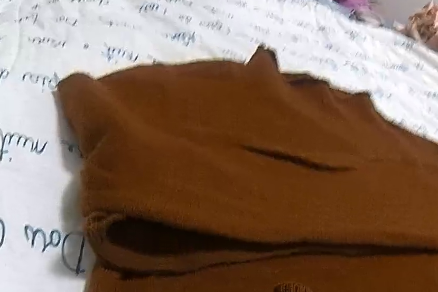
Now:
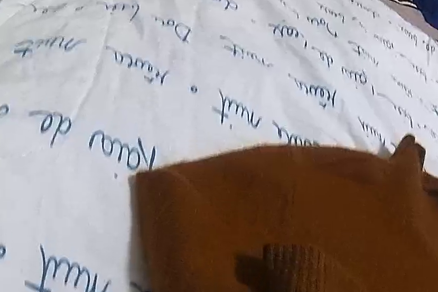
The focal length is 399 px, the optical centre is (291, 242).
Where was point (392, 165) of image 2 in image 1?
[248, 66]
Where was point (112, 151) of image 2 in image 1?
[37, 80]
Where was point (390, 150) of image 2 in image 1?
[246, 59]
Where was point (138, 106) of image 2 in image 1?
[50, 59]
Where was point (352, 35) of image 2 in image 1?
[207, 2]
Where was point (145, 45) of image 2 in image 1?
[47, 32]
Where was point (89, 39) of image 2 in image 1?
[8, 35]
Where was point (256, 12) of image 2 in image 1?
[123, 3]
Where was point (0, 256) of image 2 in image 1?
out of view
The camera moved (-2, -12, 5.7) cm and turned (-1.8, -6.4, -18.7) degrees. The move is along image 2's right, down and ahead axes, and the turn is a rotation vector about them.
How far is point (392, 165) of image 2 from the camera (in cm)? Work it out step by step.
Match in image 1: (248, 66)
Lens distortion: too large to triangulate
Depth: about 28.8 cm
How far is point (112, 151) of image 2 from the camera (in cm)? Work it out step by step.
Match in image 1: (37, 80)
Lens distortion: too large to triangulate
Depth: about 16.9 cm
